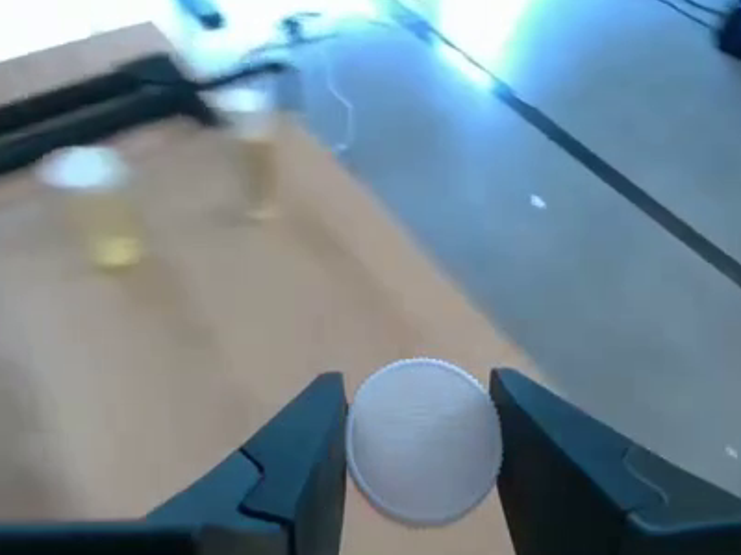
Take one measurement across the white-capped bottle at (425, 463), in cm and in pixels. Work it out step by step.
Real size ≈ 2.5 cm
Opposite edges: (415, 360), (432, 525)
Size in the image = √((432 − 415)² + (525 − 360)²) = 166 px
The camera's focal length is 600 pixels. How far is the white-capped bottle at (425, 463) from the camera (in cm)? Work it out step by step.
Distance = focal length × real size / size in the image = 600 × 2.5 / 166 = 9.0 cm
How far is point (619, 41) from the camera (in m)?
2.352
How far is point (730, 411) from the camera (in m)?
1.391
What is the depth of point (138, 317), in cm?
29.3
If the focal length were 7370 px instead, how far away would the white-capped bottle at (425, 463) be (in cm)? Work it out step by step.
Distance = focal length × real size / size in the image = 7370 × 2.5 / 166 = 111.0 cm
